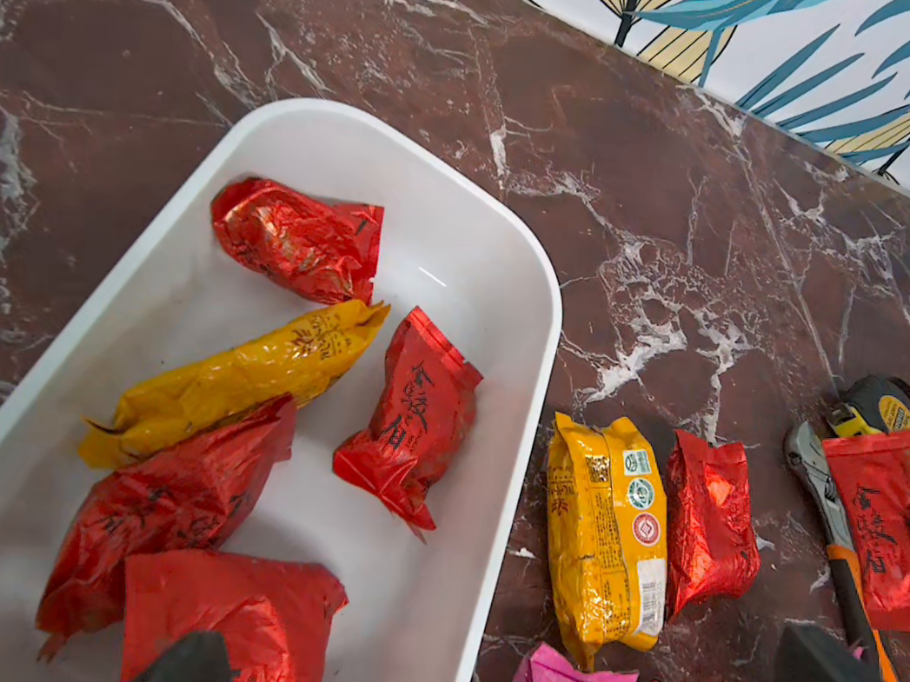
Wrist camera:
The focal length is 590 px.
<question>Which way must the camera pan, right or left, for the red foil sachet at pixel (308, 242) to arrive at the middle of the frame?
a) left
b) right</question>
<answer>a</answer>
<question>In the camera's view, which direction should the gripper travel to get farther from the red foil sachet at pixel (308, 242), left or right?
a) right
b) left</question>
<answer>a</answer>
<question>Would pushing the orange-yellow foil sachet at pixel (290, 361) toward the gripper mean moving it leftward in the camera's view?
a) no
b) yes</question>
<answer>a</answer>
